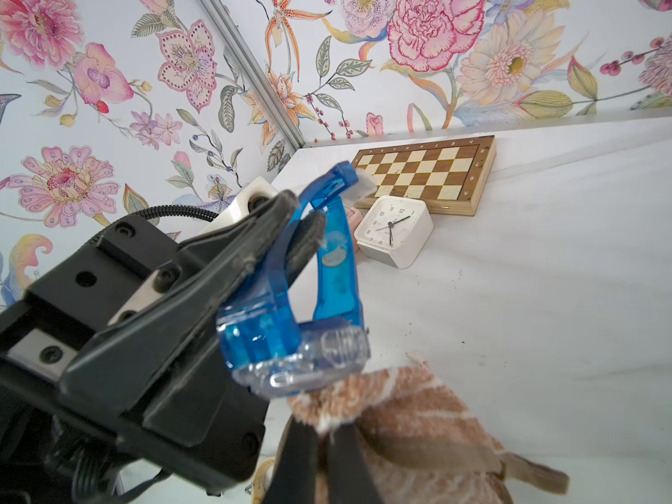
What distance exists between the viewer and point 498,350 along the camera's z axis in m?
0.287

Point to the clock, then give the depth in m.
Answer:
[394, 229], 0.391 m

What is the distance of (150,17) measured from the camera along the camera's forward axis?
546 mm

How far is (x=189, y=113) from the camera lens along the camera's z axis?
636 mm

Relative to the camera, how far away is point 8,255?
46.5cm

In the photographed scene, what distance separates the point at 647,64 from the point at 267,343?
54.5 cm

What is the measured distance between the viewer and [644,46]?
35.1 centimetres

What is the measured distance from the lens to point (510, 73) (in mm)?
441

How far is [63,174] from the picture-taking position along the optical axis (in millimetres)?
496

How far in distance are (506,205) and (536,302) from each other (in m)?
0.132

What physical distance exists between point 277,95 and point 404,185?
507mm

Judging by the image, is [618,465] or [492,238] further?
[492,238]

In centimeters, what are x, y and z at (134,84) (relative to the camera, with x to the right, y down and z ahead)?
(-42.0, -32.5, 55.0)

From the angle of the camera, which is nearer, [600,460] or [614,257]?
[600,460]

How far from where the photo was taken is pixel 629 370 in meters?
0.240

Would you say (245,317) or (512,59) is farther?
(512,59)

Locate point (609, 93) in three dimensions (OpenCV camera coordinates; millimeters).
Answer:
(368, -200, 397)

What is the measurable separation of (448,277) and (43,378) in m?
0.354
